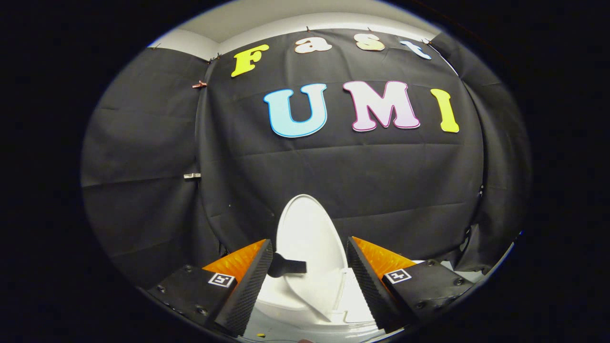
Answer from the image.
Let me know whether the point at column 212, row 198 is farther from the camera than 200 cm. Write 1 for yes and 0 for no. 0
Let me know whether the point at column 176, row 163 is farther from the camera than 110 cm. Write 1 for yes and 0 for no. 0
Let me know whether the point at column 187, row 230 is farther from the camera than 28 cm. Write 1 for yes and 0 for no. 1
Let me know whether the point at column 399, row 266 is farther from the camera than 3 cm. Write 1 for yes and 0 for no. 1
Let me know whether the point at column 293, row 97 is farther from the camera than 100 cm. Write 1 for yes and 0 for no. 0
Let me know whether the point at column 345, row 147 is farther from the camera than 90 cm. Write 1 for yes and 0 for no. 0
